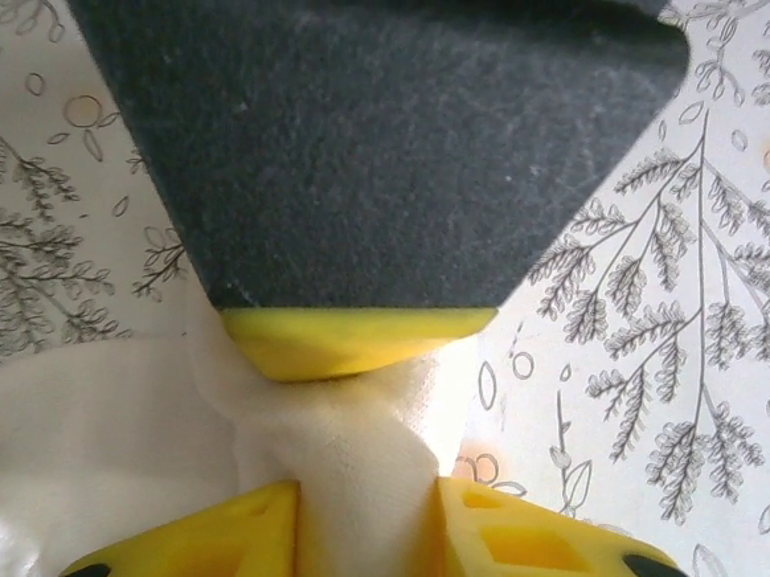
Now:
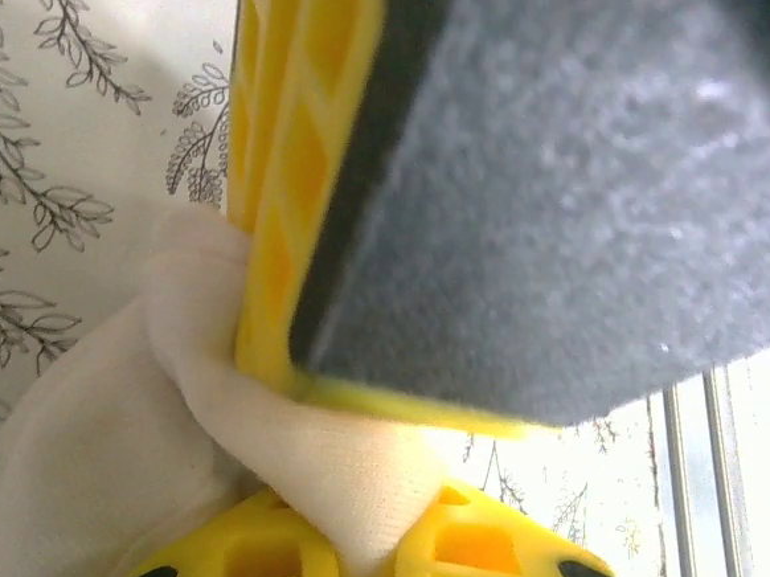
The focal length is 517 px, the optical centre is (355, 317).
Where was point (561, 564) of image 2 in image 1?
on the gripper
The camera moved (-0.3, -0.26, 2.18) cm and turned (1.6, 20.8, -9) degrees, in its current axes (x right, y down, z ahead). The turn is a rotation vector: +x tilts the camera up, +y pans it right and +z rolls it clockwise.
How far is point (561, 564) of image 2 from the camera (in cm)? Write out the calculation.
In image 1: it moves with the camera, so can't triangulate
Depth ≈ 6.2 cm
